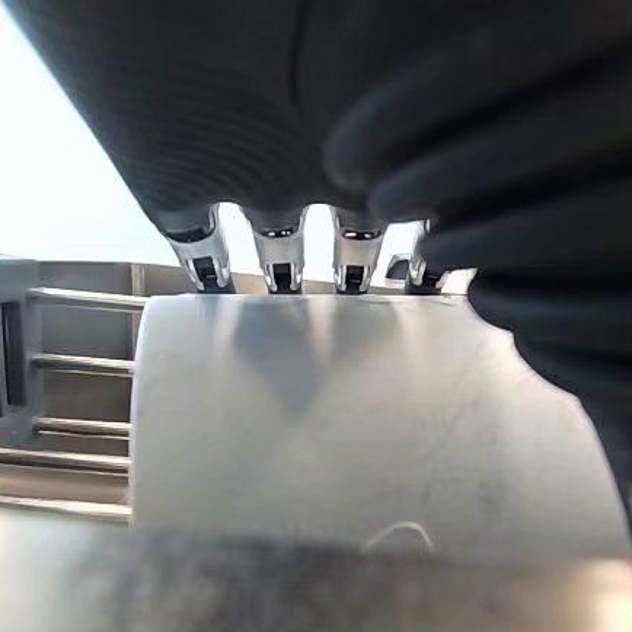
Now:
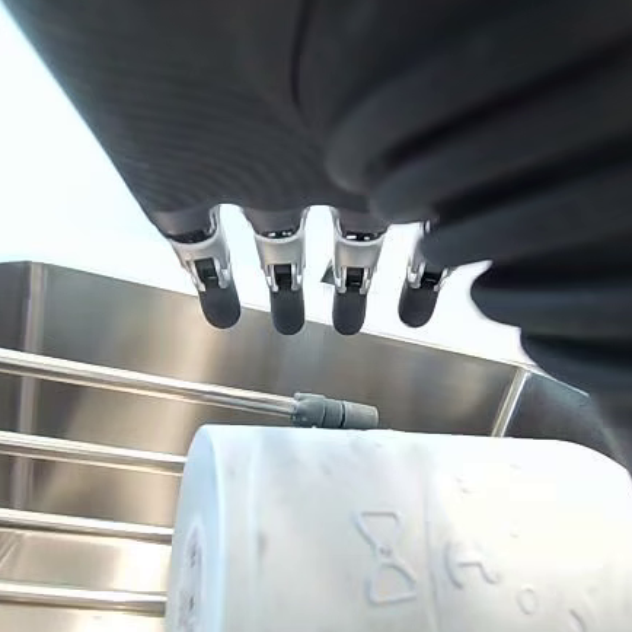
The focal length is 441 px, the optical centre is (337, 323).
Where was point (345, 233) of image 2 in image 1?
on the gripper
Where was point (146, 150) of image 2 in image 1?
on the gripper
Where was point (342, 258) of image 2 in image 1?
on the gripper
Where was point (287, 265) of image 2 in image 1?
on the gripper
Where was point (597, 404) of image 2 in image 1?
on the gripper
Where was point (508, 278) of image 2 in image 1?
on the gripper
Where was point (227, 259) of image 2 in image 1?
on the gripper
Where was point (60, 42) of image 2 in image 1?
on the gripper
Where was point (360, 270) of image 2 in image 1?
on the gripper
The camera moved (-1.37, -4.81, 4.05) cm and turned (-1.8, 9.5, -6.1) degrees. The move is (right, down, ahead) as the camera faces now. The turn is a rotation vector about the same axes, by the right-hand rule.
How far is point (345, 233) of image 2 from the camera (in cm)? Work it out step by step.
In image 1: it moves with the camera, so can't triangulate
Depth by eye ≈ 13.4 cm
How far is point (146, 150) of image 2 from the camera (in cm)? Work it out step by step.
In image 1: it moves with the camera, so can't triangulate
Depth by eye ≈ 7.5 cm
